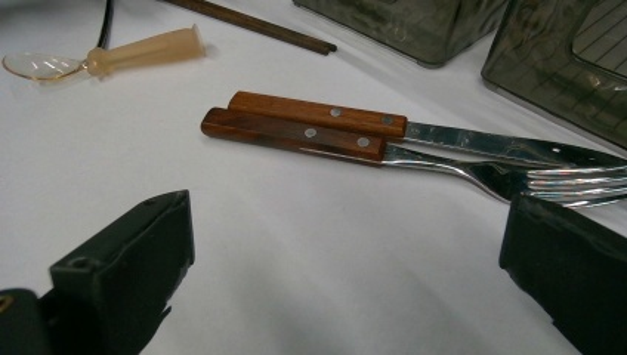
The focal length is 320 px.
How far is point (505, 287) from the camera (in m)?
0.12
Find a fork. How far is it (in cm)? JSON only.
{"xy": [573, 187], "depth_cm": 13.4}
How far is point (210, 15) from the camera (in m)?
0.27
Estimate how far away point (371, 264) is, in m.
0.13
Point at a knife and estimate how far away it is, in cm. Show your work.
Location: (536, 151)
Endpoints: (232, 99), (614, 165)
Size in pixels = √((614 − 232)² + (165 − 99)²) = 388 px
Actual size ≈ 18.3 cm
Distance = focal length × actual size / size in pixels = 320 × 18.3 / 388 = 15.1 cm
